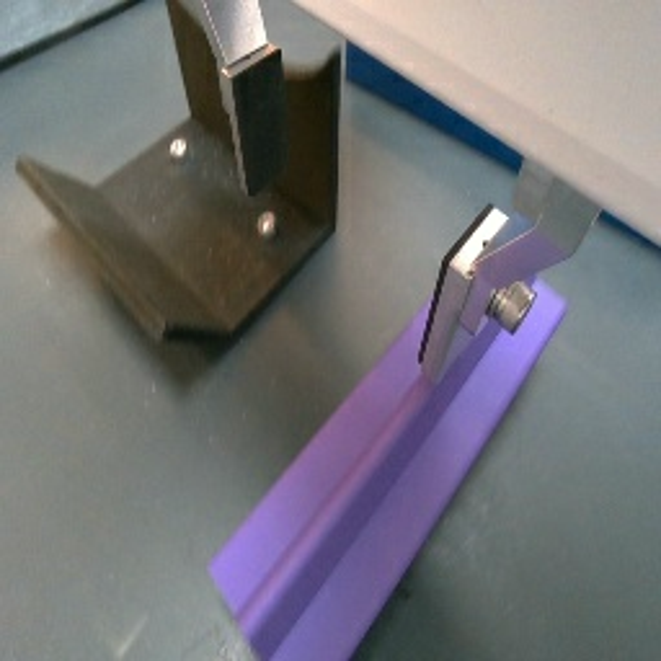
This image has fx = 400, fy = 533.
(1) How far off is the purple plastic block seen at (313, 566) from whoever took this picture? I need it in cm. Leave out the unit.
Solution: 11.0
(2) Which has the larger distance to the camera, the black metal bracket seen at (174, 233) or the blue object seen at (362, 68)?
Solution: blue object
